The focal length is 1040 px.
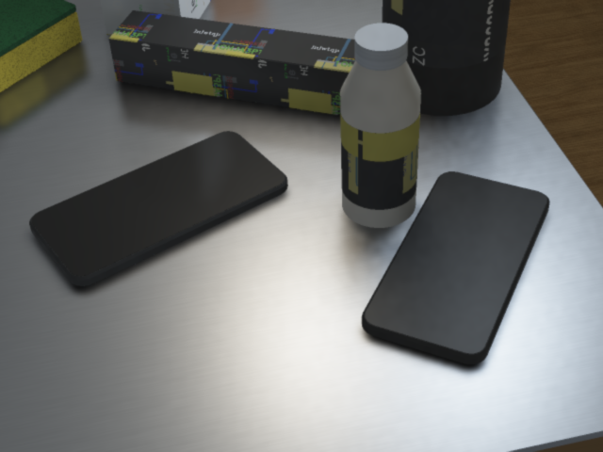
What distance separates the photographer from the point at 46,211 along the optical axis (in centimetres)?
67.0

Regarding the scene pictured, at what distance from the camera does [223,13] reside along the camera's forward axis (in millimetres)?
866

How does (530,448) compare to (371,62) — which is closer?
(530,448)

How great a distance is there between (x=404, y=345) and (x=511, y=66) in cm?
171.3

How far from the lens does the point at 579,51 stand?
2.235 meters

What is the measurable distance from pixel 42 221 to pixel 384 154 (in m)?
0.222

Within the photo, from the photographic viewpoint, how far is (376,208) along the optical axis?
64.8 centimetres

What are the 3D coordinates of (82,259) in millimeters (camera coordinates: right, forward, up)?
(-134, 634, -20)

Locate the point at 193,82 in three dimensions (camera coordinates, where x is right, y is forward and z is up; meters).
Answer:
(-0.080, 0.772, 0.107)

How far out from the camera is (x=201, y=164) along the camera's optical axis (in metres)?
0.701

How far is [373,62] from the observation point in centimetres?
58.9

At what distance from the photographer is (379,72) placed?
1.947ft

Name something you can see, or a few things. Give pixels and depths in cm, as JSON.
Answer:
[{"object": "phone", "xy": [457, 267], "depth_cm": 61.7}, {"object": "sponge", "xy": [6, 41], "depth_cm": 78.0}]

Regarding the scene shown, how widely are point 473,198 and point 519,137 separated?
0.274 feet

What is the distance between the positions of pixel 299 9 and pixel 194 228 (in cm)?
28.5

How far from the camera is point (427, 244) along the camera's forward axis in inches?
24.93

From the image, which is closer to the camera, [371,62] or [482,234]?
[371,62]
